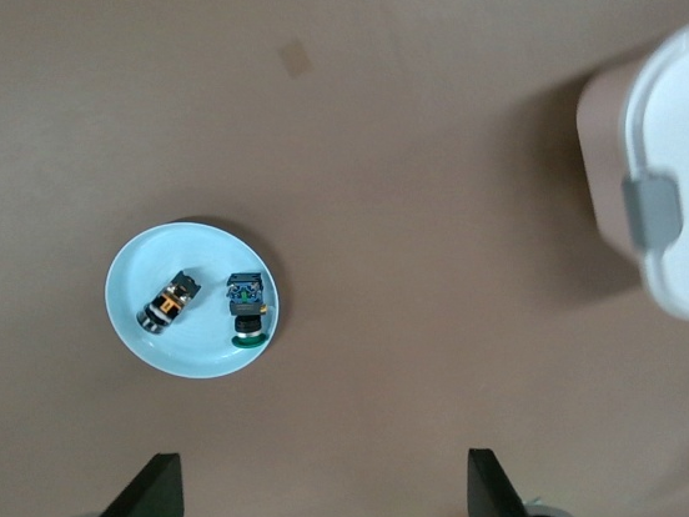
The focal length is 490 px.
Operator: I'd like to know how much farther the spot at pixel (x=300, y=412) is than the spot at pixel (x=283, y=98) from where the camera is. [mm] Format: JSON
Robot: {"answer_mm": 116}
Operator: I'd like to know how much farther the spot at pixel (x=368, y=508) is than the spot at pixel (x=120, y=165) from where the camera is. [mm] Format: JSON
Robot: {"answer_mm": 152}
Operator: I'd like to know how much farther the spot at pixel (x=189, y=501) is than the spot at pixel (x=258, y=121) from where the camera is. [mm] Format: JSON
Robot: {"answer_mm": 148}
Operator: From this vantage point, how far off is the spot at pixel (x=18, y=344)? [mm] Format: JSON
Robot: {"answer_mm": 557}
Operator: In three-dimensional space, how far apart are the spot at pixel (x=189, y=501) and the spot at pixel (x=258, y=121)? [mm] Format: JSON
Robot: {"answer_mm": 499}
